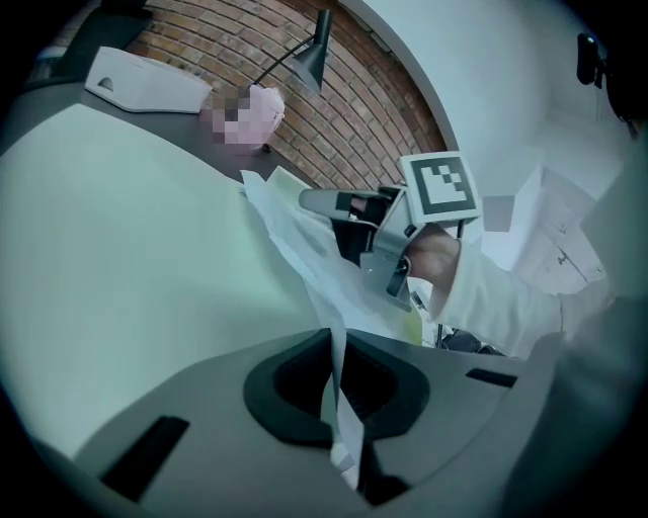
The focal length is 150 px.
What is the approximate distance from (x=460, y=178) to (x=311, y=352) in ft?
0.583

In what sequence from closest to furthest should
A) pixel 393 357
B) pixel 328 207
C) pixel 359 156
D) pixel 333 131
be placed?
pixel 393 357, pixel 328 207, pixel 333 131, pixel 359 156

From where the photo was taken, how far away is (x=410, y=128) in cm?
56.1

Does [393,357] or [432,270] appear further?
[432,270]

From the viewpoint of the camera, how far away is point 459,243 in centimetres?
12.0

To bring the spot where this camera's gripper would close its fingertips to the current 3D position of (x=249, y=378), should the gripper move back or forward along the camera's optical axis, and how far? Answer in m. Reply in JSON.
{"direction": "back", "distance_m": 0.061}

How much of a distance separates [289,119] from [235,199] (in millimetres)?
574

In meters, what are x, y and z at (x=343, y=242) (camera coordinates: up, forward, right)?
(0.020, 0.215, 0.026)

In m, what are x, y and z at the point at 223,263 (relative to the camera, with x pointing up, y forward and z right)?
(-0.007, 0.130, -0.096)

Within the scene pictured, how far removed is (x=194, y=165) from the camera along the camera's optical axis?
14.0cm

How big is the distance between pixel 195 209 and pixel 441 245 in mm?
243

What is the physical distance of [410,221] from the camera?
120mm

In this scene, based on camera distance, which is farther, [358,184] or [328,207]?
[358,184]

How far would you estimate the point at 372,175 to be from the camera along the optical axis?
2.326 ft

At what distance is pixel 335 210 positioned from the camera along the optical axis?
0.168 m

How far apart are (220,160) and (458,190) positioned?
33.1cm

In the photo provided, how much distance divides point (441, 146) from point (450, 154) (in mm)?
910

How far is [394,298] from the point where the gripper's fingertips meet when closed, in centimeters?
7.8

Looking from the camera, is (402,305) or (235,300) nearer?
(235,300)

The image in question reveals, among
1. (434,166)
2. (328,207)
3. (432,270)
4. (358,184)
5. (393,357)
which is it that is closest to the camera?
(393,357)

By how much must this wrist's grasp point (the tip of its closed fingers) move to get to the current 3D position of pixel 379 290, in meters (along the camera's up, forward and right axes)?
(0.016, 0.048, 0.050)

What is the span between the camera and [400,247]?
0.133 m

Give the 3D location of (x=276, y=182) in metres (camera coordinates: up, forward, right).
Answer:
(0.113, 0.216, -0.074)

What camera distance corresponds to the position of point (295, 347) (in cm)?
7.6

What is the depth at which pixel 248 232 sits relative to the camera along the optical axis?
15.6 cm

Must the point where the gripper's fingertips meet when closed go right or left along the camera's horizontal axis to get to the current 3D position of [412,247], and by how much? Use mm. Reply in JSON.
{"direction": "right", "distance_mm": 78}

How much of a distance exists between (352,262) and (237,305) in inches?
5.99
